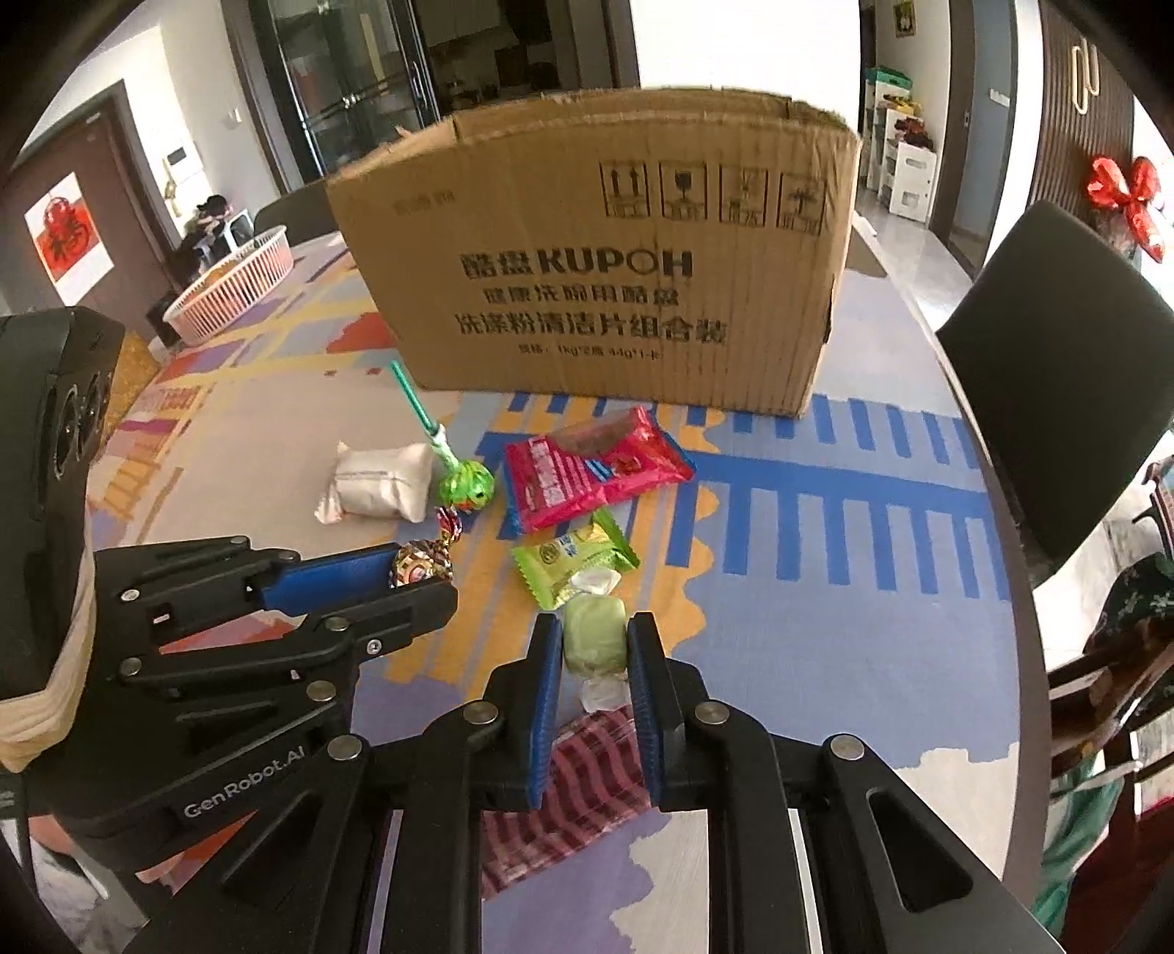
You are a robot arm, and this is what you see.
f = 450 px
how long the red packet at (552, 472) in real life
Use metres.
I'd put the red packet at (552, 472) at 0.078 m.

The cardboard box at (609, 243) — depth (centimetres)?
Its depth is about 15.8 cm.

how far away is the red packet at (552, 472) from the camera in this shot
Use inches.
7.8 in, roughly.

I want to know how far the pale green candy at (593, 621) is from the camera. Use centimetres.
Roughly 12.1 cm from the viewpoint.

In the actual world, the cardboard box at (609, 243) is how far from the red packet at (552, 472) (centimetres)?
The distance is about 10.0 cm.

